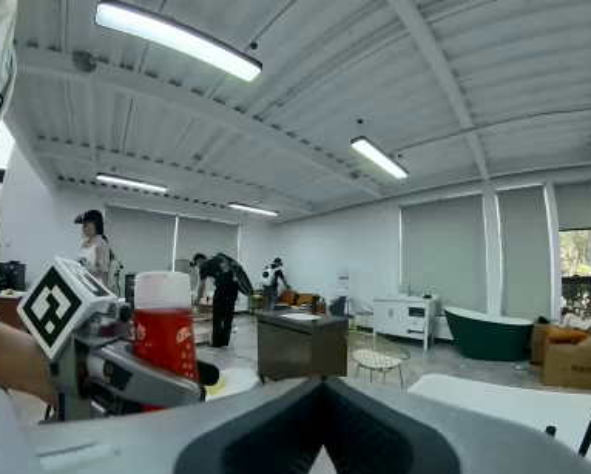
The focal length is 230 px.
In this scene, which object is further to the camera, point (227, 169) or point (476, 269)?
point (227, 169)

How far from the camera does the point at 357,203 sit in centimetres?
452.5

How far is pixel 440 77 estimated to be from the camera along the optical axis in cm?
147.4

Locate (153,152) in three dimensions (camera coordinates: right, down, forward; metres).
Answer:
(-2.050, -1.252, 3.134)

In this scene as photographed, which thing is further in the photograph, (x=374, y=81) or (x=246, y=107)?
(x=246, y=107)

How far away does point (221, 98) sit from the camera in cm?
214.6

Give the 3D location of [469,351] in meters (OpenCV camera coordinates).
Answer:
(2.243, 1.438, 2.292)

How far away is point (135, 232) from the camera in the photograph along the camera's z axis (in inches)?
188.36

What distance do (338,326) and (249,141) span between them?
2477 mm

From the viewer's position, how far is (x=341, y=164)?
3341 millimetres

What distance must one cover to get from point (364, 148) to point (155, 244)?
4864mm

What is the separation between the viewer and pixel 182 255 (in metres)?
5.314

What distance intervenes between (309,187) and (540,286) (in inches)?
163.26

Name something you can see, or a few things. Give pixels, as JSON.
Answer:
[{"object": "bottle", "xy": [164, 326]}, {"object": "bathtub", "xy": [559, 420]}]

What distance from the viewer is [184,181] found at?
3.788 metres

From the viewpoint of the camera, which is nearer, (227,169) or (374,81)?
(374,81)

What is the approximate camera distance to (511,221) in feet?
8.620

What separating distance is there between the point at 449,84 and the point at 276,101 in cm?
155.4
